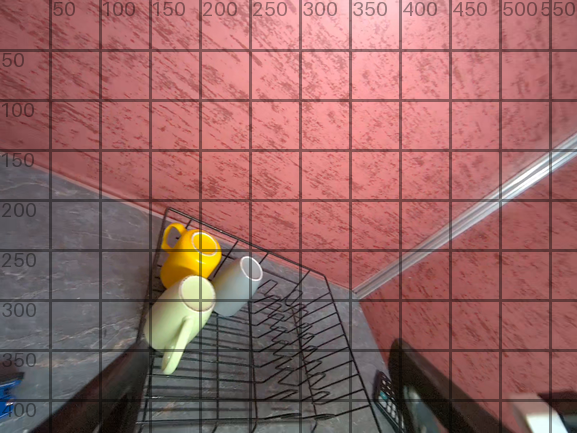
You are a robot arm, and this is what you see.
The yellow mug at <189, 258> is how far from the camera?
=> approx. 39.5cm
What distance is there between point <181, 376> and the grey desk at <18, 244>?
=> approx. 31.0cm
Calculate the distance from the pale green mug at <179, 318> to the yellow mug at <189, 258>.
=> approx. 9.8cm
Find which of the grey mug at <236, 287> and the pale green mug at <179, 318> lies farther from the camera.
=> the grey mug
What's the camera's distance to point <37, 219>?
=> approx. 36.6cm
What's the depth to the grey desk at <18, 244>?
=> approx. 33.0cm
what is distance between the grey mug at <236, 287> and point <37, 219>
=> approx. 34.7cm
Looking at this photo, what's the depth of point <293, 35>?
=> approx. 40.1cm
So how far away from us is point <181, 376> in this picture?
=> approx. 37.8cm
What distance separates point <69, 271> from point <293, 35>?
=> approx. 50.7cm
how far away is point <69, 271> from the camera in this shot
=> approx. 35.7cm
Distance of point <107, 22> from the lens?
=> approx. 33.5cm
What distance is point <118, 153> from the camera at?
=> approx. 46.0cm
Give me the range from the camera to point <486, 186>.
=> approx. 79.1cm
